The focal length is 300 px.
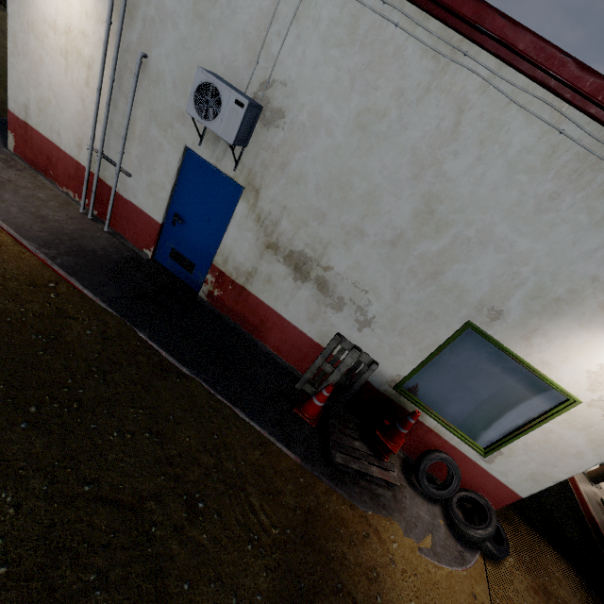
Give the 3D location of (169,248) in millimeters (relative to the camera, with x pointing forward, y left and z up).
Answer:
(5453, 2394, 963)

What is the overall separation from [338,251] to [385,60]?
2.19 meters

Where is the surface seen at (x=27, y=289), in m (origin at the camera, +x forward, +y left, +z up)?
(4.05, 3.68, 0.17)

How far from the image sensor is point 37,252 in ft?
14.7

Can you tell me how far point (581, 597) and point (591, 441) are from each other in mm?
3163

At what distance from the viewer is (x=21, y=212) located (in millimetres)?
4879

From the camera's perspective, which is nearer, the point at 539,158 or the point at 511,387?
the point at 539,158

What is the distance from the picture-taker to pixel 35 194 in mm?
5344

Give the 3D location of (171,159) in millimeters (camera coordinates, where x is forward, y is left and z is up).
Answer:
(4691, 2030, 2206)

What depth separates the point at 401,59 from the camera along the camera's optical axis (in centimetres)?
325

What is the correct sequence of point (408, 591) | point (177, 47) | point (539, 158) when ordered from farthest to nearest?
point (177, 47), point (408, 591), point (539, 158)

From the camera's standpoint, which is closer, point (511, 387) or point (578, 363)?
point (578, 363)

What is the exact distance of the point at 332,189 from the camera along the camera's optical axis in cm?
400

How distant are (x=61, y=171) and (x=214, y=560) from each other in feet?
21.8

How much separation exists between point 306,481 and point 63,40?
24.1 feet

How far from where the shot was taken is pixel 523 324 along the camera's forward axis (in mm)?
3791

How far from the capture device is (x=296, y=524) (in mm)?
3529

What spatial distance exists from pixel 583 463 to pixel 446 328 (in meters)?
2.66

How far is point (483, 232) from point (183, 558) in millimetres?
4627

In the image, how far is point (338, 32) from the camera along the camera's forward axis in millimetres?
3357

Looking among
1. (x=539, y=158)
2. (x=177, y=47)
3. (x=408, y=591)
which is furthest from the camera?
(x=177, y=47)

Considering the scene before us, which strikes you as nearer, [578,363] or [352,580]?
[352,580]

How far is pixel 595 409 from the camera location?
3.86 metres
